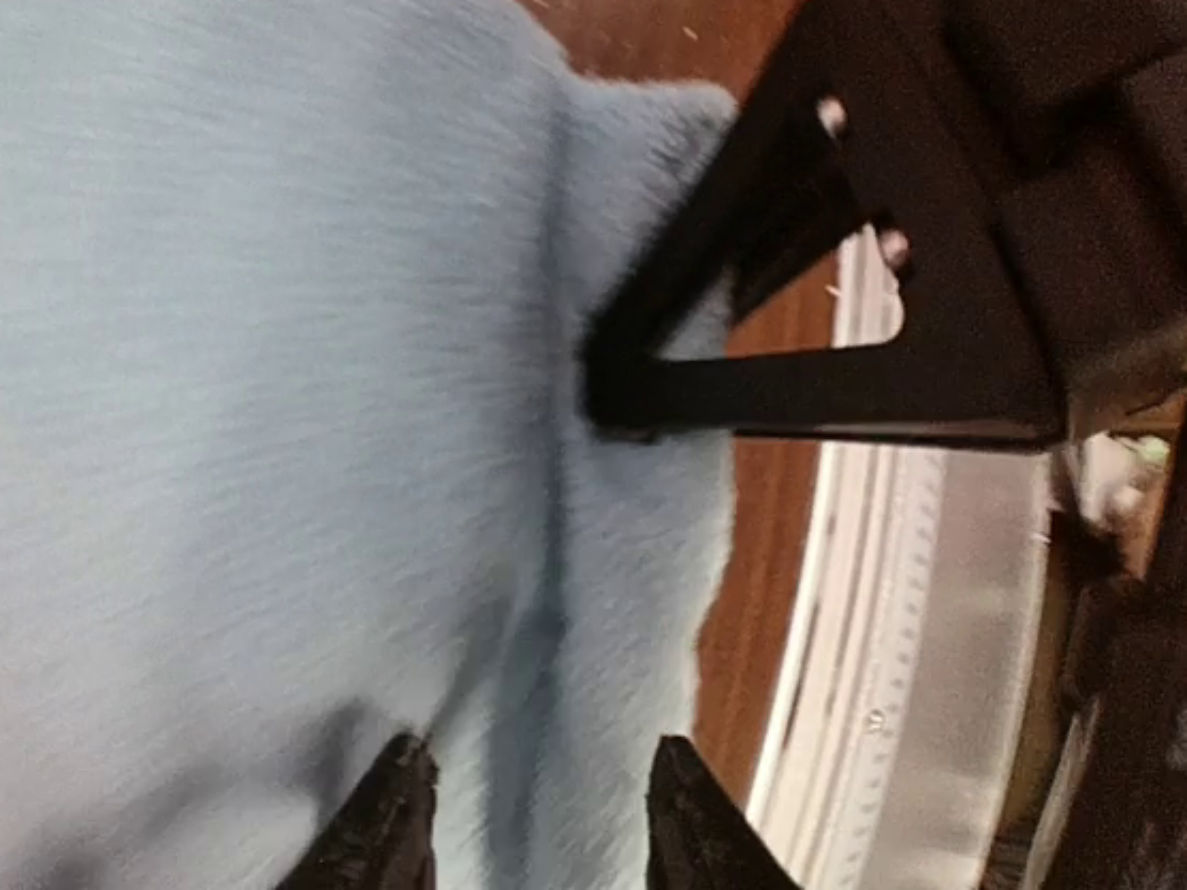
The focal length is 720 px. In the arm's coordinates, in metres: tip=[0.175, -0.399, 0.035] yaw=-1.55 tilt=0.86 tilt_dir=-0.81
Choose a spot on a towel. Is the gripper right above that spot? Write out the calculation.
Towel: at (238, 218)
Going straight down, the gripper lands at: (437, 722)
Error right in the picture ≈ -0.038 m
Error up in the picture ≈ 0.078 m
Picture right, in the arm's axes = (cos(yaw), sin(yaw)) = (cos(-1.55), sin(-1.55)) = (0.021, -1.000)
Picture up, in the arm's axes = (-sin(yaw), cos(yaw)) = (1.000, 0.021)
Move = error right × picture right + error up × picture up = -0.038 × (0.021, -1.000) + 0.078 × (1.000, 0.021) = (0.077, 0.040) m
Goal = tip + move = (0.175, -0.399) + (0.077, 0.040) = (0.252, -0.359) m
Distance to move = √(0.077² + 0.040²) = 0.087 m
Lined up (within 0.02 m)? 0.087 ≥ 0.02, so no
